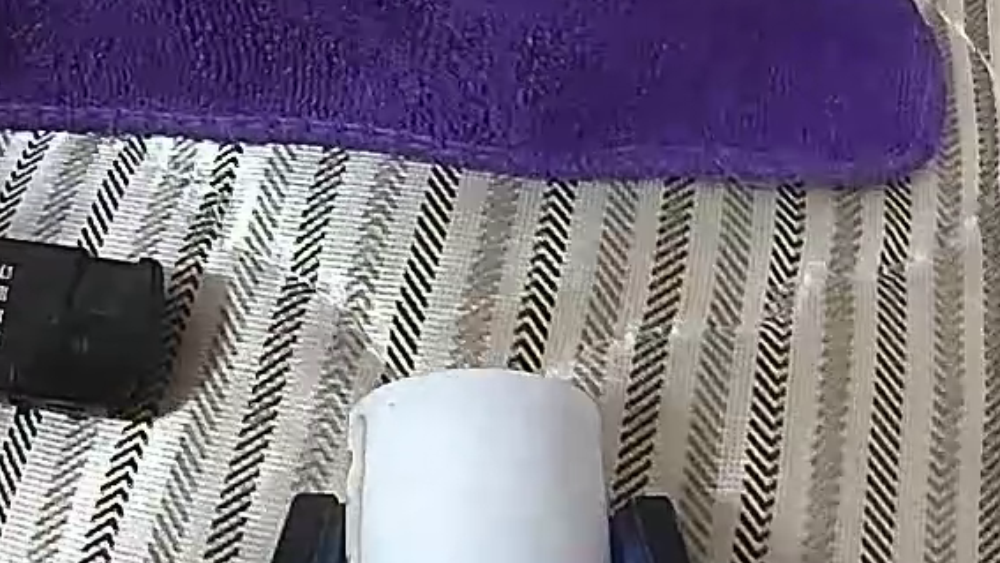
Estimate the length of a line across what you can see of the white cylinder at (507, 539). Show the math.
True size: about 2.6 cm
Edges: (346, 539), (611, 539)
Size in pixels = 611 - 346 = 265 px
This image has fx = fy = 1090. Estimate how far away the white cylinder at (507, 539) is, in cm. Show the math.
Distance from the camera = focal length * true size / size in pixels = 1090 * 2.6 / 265 = 10.7 cm
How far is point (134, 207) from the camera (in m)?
0.151
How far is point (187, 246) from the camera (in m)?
0.148
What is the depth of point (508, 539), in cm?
9.9
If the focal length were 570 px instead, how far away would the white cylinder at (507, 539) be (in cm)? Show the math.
Distance from the camera = focal length * true size / size in pixels = 570 * 2.6 / 265 = 5.6 cm
